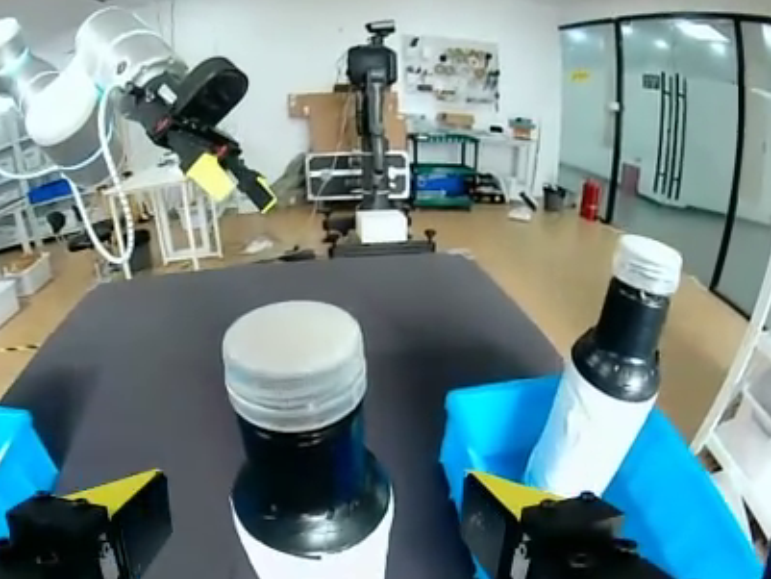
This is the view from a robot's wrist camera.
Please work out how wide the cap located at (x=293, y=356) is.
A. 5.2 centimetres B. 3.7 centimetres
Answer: B
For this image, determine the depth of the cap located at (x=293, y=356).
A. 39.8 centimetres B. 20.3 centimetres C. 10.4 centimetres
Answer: C
